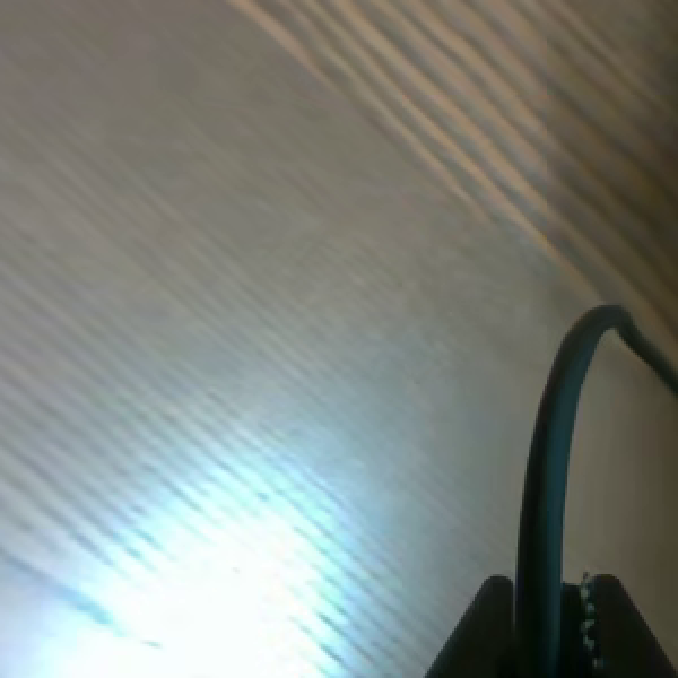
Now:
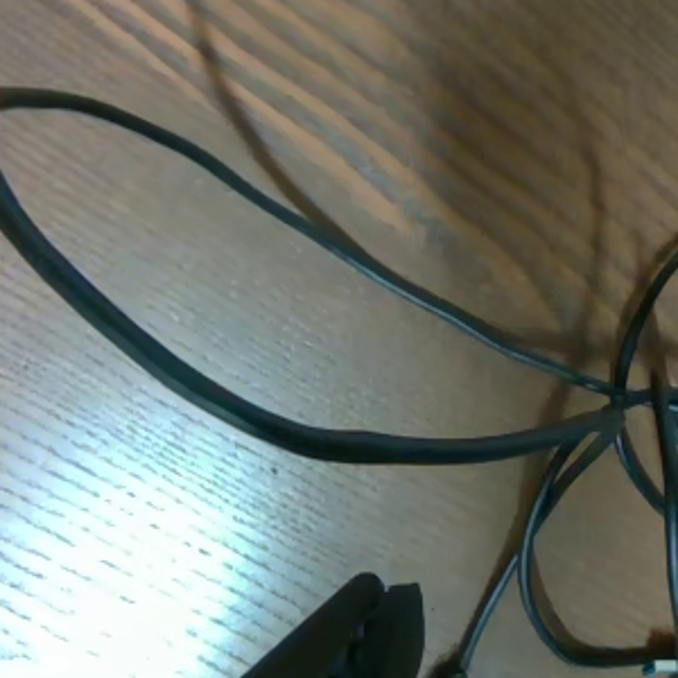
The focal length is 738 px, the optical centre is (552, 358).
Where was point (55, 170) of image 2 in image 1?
[356, 267]
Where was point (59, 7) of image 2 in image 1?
[389, 134]
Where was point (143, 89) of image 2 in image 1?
[440, 207]
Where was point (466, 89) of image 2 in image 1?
out of view
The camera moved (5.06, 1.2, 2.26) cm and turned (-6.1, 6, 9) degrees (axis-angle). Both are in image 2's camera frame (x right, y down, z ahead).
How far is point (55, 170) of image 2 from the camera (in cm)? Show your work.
Match in image 1: (356, 267)
Lens distortion: too large to triangulate
Depth ≈ 22.3 cm
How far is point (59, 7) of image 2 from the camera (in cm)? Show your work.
Match in image 1: (389, 134)
Lens distortion: too large to triangulate
Depth ≈ 21.8 cm
